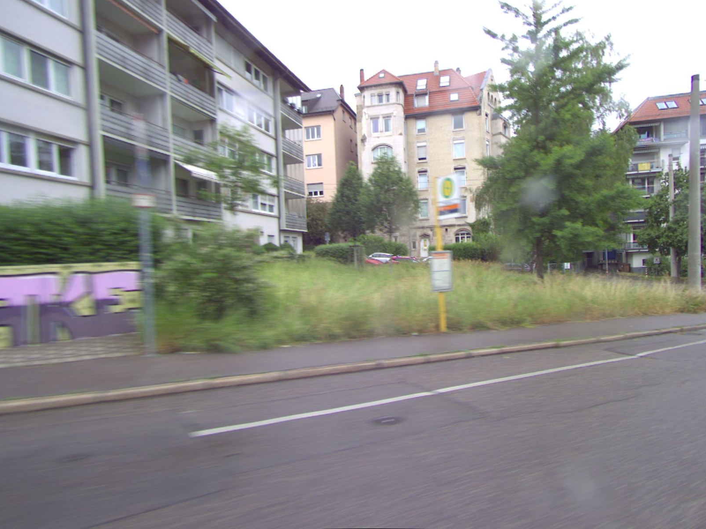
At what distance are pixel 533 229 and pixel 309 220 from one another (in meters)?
33.0

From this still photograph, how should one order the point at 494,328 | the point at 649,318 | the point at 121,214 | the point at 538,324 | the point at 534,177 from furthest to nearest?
the point at 534,177
the point at 649,318
the point at 538,324
the point at 494,328
the point at 121,214

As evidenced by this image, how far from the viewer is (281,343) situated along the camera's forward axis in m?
8.02

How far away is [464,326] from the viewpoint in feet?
33.5

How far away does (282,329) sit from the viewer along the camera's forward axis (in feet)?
27.2

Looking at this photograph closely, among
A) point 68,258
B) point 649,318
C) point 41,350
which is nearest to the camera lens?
point 41,350

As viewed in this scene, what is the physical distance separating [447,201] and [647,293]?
33.2 feet

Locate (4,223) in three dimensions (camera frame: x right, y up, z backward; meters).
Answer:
(-5.80, 0.65, -7.58)

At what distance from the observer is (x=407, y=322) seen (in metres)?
9.50

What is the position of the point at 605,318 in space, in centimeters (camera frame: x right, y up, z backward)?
(732, -151, -1219)

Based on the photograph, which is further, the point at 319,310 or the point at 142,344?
the point at 319,310

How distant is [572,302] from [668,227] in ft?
112

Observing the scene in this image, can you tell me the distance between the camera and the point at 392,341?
30.8 feet

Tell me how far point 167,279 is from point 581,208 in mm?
15128

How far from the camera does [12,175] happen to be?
14.8 meters

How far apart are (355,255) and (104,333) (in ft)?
72.2

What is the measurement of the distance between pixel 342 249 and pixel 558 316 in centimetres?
1879

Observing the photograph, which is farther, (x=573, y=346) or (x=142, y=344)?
(x=573, y=346)

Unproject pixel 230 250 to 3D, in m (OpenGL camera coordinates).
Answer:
(-2.35, 0.25, -8.52)

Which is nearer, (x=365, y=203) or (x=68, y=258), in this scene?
(x=68, y=258)

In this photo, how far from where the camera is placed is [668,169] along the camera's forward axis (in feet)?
131

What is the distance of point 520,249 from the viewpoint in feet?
55.0

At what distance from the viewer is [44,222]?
7.91m
